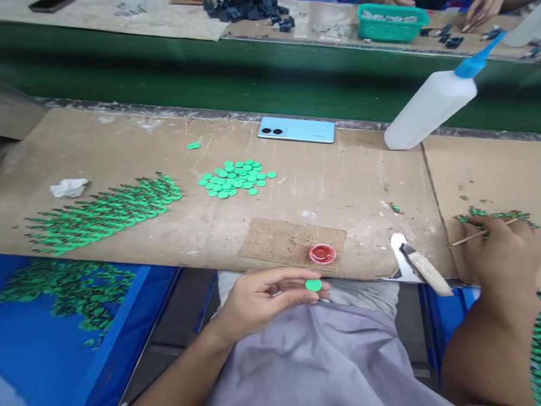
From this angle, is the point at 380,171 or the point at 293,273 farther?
the point at 380,171

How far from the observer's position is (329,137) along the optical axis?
1.210ft

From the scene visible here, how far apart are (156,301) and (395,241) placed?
56.6cm

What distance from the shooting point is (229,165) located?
36.5 centimetres

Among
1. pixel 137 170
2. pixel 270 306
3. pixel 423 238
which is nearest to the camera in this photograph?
pixel 270 306

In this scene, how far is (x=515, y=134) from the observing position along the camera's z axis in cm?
34.6

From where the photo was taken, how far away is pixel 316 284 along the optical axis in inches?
7.67

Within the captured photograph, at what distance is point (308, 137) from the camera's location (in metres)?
0.37

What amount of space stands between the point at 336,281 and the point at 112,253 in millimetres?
439

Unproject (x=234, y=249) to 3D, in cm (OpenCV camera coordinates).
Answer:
(-5.6, 10.2, 30.5)

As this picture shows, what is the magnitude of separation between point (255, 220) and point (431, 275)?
0.30m

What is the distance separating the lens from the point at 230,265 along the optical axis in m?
0.30

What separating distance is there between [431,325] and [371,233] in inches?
16.71

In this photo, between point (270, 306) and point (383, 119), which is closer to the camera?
point (270, 306)

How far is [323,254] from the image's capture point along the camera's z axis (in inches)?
11.00

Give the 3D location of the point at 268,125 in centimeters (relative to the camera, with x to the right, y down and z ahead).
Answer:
(0.0, -22.1, 38.8)

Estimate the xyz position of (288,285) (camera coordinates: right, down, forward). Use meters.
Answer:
(0.023, 0.134, 0.220)

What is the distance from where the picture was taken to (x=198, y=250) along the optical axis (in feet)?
1.03

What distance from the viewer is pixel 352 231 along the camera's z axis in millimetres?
296

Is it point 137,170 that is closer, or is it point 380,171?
point 380,171

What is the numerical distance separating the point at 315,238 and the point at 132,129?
48.1cm

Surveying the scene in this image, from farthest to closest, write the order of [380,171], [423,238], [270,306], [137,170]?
[137,170] → [380,171] → [423,238] → [270,306]

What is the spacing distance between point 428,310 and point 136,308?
27.07 inches
